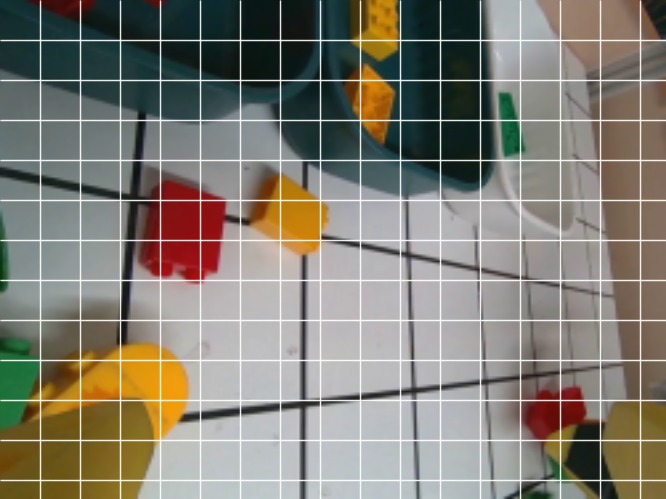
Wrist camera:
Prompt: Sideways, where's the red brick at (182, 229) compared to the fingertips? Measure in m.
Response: Left: 0.089 m.

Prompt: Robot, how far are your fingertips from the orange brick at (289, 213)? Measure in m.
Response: 0.181 m.

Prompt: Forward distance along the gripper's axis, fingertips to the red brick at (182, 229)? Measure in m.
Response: 0.126 m.

